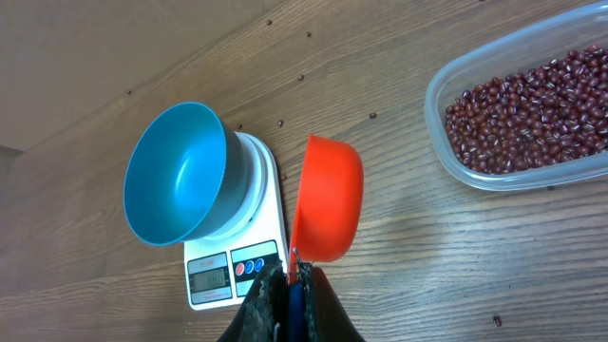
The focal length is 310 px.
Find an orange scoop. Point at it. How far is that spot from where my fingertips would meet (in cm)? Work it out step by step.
Where the fingertips would meet: at (300, 282), depth: about 9.5 cm
Orange scoop: at (330, 195), depth: about 12.5 cm
Forward = object depth - fingertip depth = 12.5 - 9.5 = 3.0 cm
Right of the fingertips: about 1.2 cm
Down from the fingertips: about -2.4 cm
Distance = sqrt(forward^2 + right^2 + down^2) = sqrt(3.0^2 + 1.2^2 + (-2.4)^2) = 4.0 cm
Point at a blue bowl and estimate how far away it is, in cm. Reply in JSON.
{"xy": [186, 169], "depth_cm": 42.4}
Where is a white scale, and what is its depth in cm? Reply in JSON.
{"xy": [226, 256], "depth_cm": 37.8}
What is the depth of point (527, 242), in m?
0.259
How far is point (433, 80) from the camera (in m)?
0.261
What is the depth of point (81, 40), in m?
0.520
